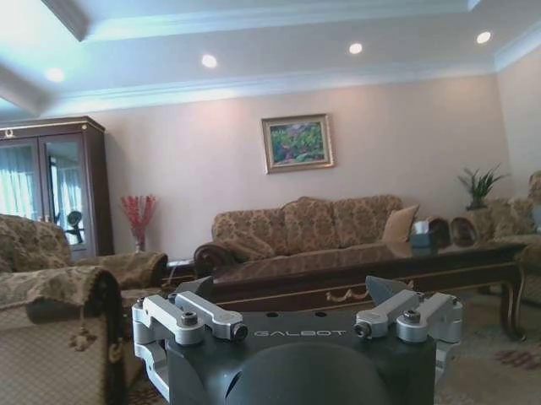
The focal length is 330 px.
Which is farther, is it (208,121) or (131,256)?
(208,121)

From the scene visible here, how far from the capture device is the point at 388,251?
82.17 inches

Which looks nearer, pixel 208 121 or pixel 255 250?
pixel 255 250

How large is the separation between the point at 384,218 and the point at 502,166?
1.82 metres

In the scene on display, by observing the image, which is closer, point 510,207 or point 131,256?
point 131,256

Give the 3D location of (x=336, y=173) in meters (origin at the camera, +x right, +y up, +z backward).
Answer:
(0.775, 0.403, -3.961)

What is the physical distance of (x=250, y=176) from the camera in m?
3.90

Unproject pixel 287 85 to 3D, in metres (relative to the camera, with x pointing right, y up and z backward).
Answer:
(0.197, 1.460, -3.997)

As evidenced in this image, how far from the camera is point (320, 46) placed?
347.4 centimetres

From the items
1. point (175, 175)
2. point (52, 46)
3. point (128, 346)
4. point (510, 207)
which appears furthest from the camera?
point (175, 175)

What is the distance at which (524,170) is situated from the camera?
3.92 metres

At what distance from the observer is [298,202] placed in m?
3.70

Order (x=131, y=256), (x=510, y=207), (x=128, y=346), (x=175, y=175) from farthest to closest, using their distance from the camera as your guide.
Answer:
(x=175, y=175) > (x=510, y=207) > (x=131, y=256) > (x=128, y=346)

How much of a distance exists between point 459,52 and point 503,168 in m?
1.51

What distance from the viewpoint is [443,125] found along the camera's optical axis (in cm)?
408.9

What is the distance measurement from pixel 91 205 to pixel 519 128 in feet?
16.04

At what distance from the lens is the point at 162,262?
240.8 centimetres

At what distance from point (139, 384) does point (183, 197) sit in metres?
2.33

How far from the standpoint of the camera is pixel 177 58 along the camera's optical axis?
3.37 m

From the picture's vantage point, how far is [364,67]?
13.219 ft

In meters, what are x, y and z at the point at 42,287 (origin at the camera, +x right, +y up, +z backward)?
(-0.903, -0.316, -1.312)

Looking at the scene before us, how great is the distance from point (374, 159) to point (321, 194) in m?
0.77

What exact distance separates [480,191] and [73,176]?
4.39 metres
